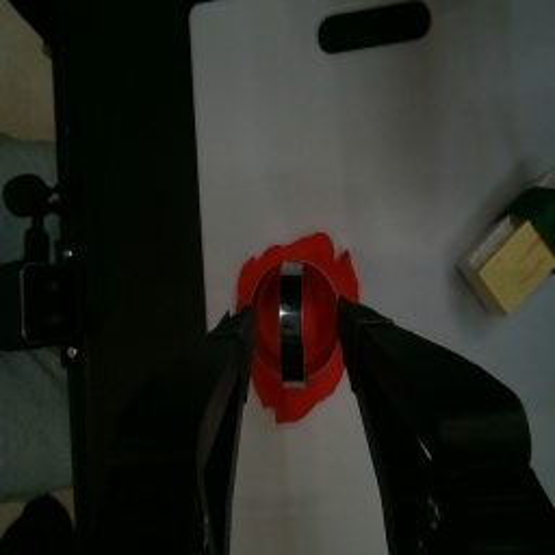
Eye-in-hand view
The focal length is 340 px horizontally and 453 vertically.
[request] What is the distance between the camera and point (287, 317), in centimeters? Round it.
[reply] 17 cm
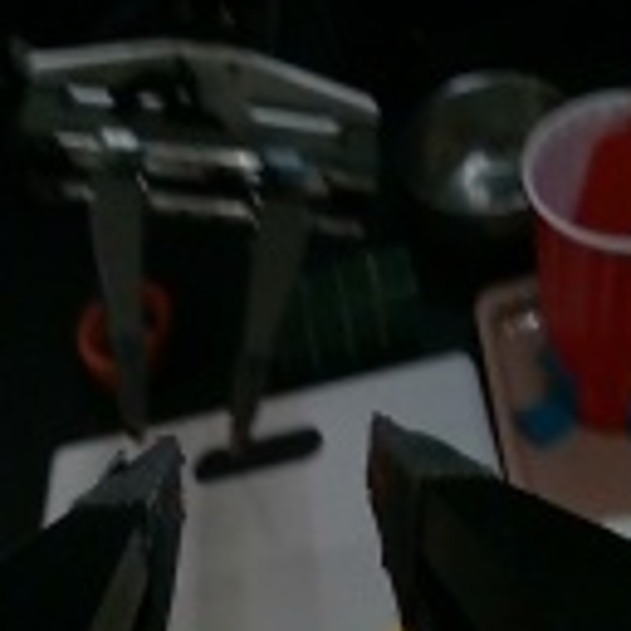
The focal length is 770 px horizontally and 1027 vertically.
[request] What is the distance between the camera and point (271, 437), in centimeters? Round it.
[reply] 47 cm
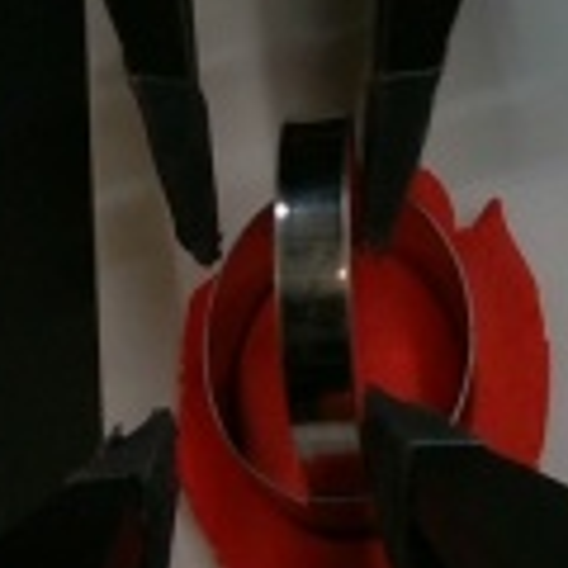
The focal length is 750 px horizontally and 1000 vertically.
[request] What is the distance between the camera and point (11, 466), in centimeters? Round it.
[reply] 19 cm
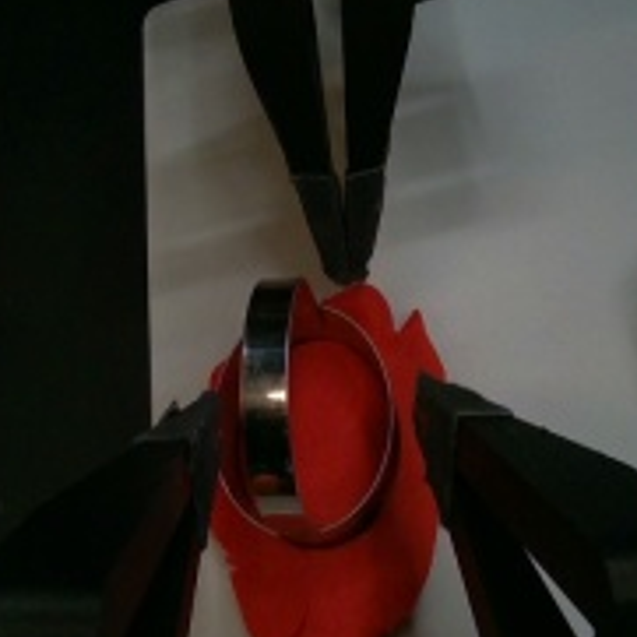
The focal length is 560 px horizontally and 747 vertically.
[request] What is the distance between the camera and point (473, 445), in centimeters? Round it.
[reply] 11 cm
